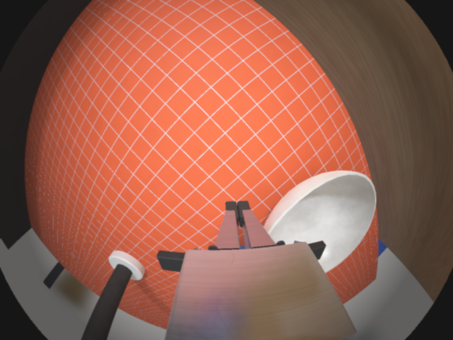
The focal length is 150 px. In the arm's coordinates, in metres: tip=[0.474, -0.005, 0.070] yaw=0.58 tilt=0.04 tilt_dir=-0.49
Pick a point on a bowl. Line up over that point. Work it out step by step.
Bowl: at (326, 214)
Spot straight below the gripper: (232, 179)
Error right in the picture ~ 0.166 m
Error up in the picture ~ -0.073 m
Picture right, in the arm's axes = (cos(yaw), sin(yaw)) = (cos(0.58), sin(0.58)) = (0.836, 0.548)
Picture up, in the arm's axes = (-sin(yaw), cos(yaw)) = (-0.548, 0.836)
Move = error right * picture right + error up * picture up = 0.166 * (0.836, 0.548) + (-0.073) * (-0.548, 0.836) = (0.179, 0.030) m
New position = tip + move = (0.474, -0.005) + (0.179, 0.030) = (0.653, 0.025) m
Distance to move = sqrt(0.179**2 + 0.030**2) = 0.181 m
Lined up before moving (within 0.02 m)? 0.181 >= 0.02, so no
